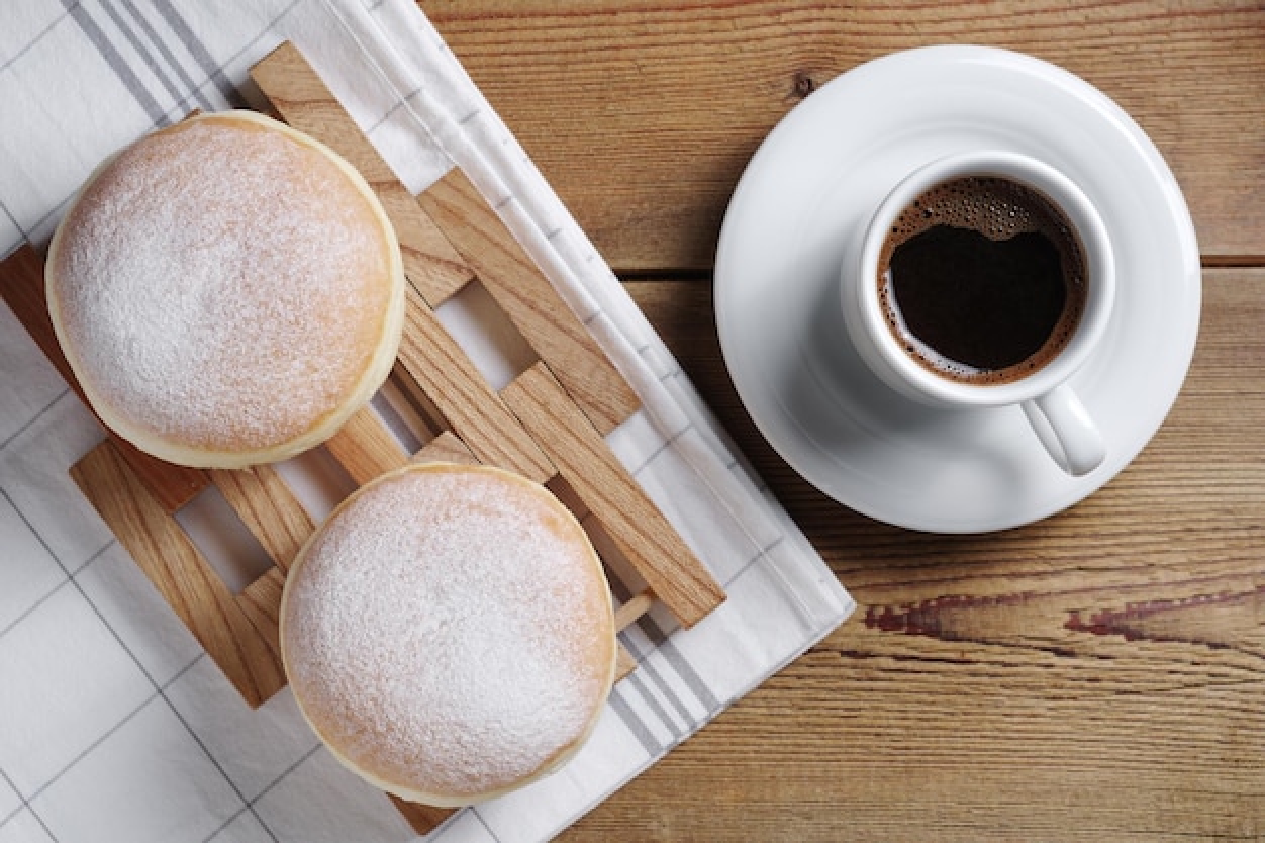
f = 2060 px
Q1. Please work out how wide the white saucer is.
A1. Around 12.6 centimetres.

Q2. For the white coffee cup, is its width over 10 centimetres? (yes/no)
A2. No.

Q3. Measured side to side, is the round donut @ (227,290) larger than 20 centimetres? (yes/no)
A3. No.

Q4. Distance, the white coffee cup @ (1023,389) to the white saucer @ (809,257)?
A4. Around 7.0 centimetres.

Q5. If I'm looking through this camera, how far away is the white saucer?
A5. Around 53.6 centimetres.

